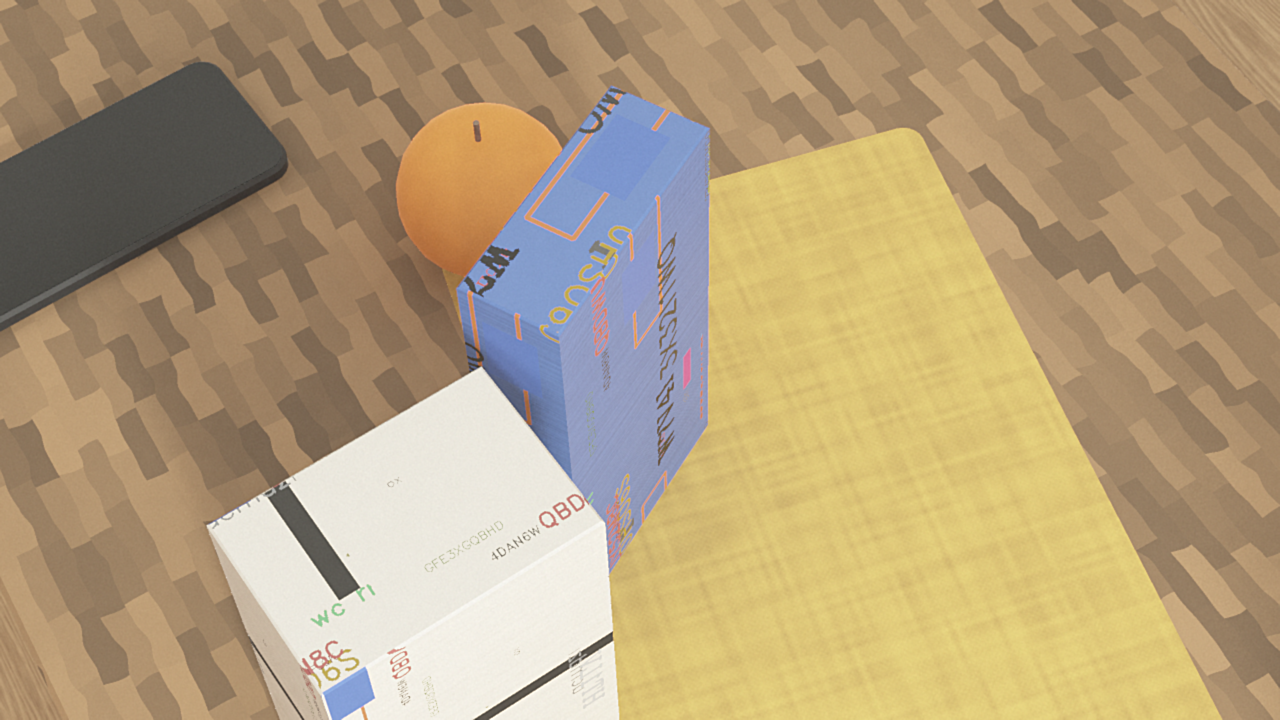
* **point [529, 681] camera depth (inches):** 26.7
* **the box located at [605, 307] depth (from camera) (inches):** 26.8
* **point [138, 203] depth (from camera) (inches):** 35.5
* **point [471, 186] z-depth (inches):** 33.0
* **point [600, 710] distance from lens (inches):** 28.7
* **point [656, 318]/point [385, 417] closer to camera:** point [656, 318]
* **the box located at [605, 307] to point [656, 318] straight line (inches):** 2.1
